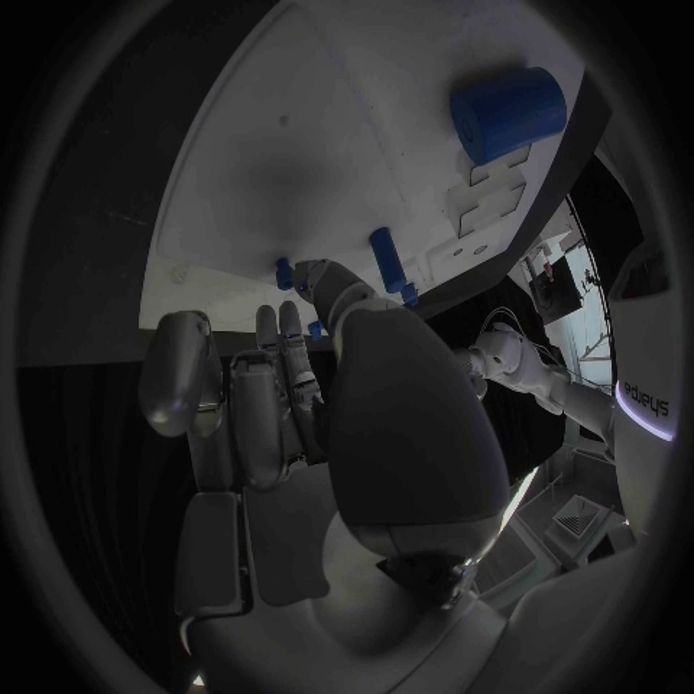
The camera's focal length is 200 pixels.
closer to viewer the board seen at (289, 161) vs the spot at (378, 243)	The board seen at (289, 161)
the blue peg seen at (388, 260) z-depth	0.13 m
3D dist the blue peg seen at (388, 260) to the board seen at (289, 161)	0.08 m
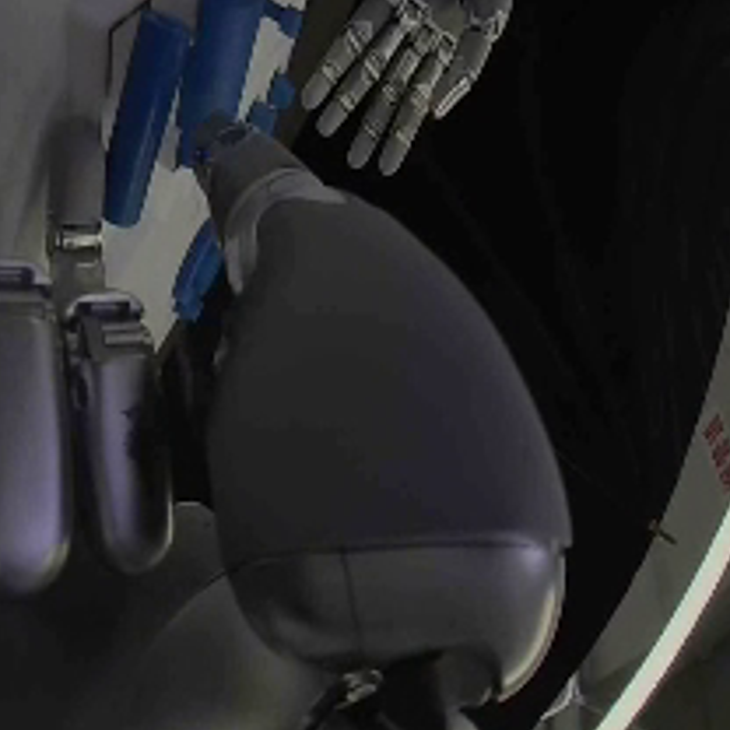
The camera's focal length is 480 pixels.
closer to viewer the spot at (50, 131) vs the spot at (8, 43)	The spot at (8, 43)
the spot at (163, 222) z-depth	0.23 m
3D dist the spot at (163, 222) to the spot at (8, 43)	0.17 m
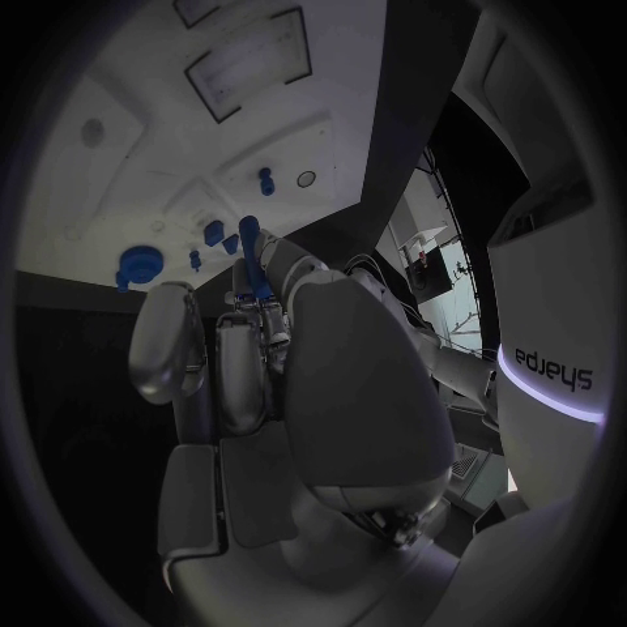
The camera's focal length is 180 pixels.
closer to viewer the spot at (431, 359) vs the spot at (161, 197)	The spot at (161, 197)
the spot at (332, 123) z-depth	0.12 m
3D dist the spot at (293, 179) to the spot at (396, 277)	1.45 m
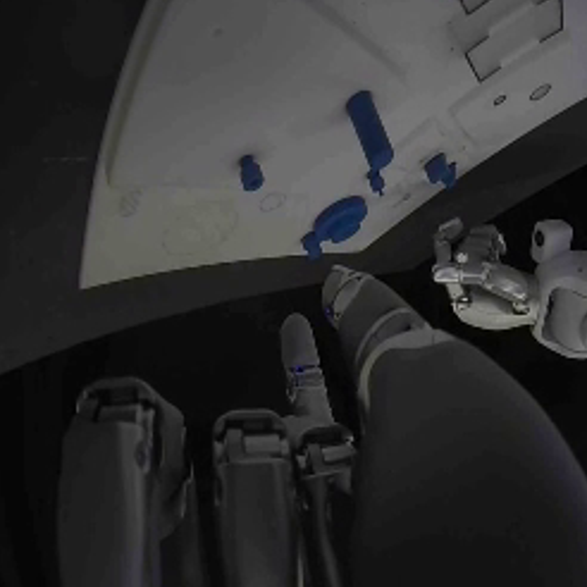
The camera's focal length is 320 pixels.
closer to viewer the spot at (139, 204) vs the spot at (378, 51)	The spot at (378, 51)
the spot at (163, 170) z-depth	0.17 m
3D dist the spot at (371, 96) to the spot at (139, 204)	0.15 m
